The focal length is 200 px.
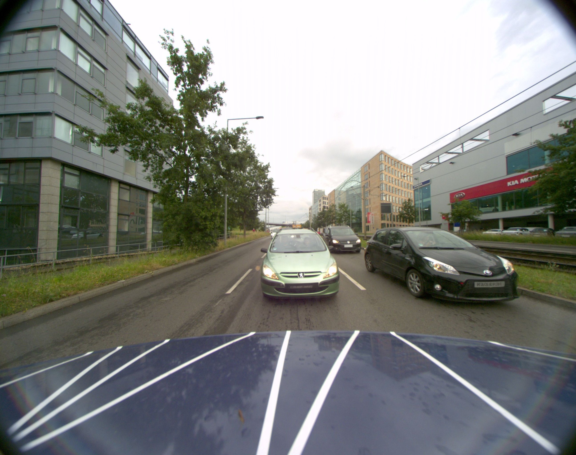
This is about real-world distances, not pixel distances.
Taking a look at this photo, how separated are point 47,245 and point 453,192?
58779mm

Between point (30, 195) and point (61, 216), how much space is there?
2.32 metres

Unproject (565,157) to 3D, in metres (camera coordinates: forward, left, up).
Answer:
(17.48, -23.93, 6.23)

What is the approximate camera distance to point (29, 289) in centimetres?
512

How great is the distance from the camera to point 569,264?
8465mm

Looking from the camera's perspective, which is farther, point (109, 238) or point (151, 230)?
point (151, 230)

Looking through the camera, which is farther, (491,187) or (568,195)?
(491,187)

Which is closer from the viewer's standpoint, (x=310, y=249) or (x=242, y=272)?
(x=310, y=249)

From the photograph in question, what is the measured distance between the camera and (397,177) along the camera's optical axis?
249 ft

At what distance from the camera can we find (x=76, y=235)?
17011 mm

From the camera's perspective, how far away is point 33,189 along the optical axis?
603 inches

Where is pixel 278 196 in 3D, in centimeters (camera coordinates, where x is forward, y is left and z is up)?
(2742, 146, 455)

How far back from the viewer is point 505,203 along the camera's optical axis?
132ft

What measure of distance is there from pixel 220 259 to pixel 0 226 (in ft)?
71.6

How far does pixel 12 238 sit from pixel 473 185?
5976cm

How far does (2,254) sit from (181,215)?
17.1 m

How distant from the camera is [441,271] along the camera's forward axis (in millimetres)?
3805

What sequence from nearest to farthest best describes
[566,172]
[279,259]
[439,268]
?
[439,268]
[279,259]
[566,172]

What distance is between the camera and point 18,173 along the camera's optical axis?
16772 millimetres

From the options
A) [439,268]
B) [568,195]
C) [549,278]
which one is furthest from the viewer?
[568,195]

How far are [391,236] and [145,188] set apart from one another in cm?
2766

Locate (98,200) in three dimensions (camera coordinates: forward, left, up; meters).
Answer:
(18.82, 17.79, 2.72)

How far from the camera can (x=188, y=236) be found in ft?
38.4
